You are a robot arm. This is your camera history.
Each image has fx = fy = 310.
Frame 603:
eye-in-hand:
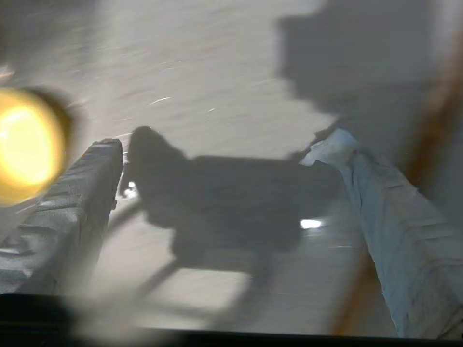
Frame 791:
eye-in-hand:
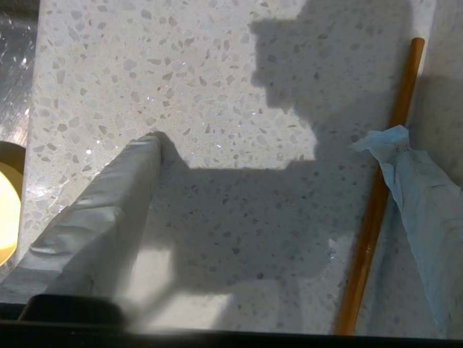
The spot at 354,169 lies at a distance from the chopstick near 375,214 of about 0.9 inches.
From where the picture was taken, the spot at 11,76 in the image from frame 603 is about 13.8 inches away.
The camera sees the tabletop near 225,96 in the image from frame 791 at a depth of 5.3 inches.
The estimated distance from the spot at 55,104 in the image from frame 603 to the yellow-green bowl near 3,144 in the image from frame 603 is 3.2 inches.
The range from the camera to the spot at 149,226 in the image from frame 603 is 12.1 inches.
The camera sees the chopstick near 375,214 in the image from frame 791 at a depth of 5.4 inches.
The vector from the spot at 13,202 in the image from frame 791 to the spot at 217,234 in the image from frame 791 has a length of 11.9 inches.
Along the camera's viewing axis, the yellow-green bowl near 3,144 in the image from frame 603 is 13.7 inches out.
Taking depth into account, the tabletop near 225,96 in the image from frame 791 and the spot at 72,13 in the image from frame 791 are 2.7 inches apart.
